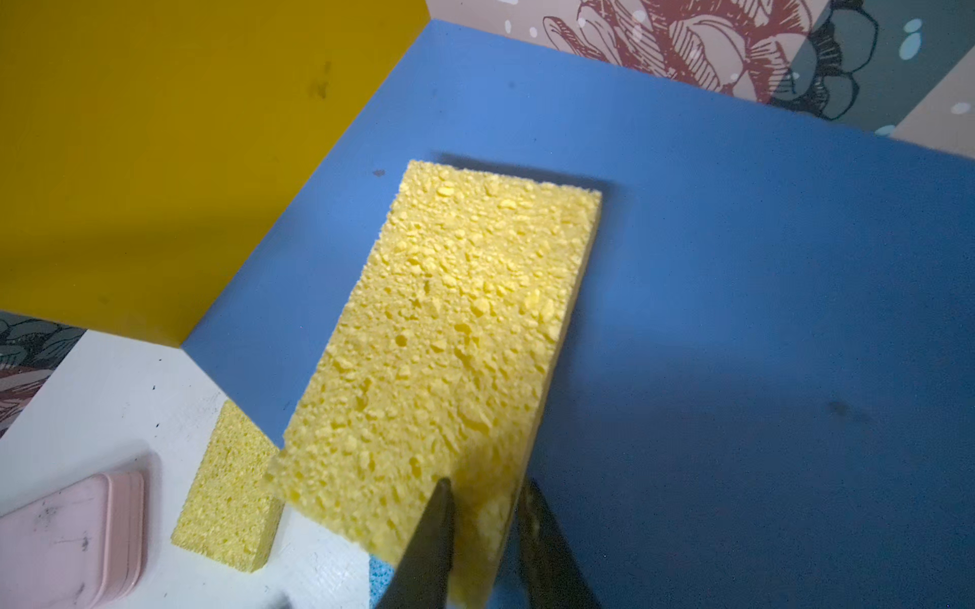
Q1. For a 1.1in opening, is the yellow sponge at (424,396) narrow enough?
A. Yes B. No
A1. B.

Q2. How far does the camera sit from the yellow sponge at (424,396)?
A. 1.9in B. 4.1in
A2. B.

